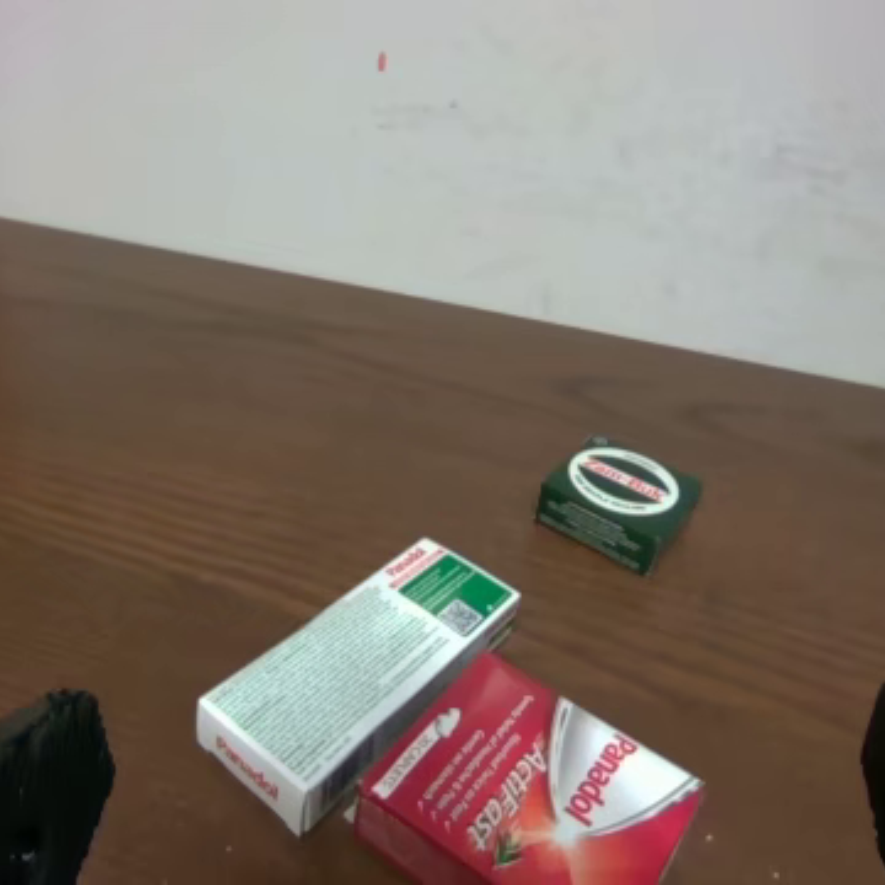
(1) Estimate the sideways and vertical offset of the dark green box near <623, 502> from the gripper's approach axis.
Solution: right 74 millimeters, down 121 millimeters
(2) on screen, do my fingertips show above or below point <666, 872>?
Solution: above
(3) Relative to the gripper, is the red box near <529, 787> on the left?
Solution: no
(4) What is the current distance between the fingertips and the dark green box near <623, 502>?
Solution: 298 millimeters
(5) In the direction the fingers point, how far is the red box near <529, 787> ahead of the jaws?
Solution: 102 millimeters
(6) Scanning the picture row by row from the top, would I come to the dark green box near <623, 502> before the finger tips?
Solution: yes
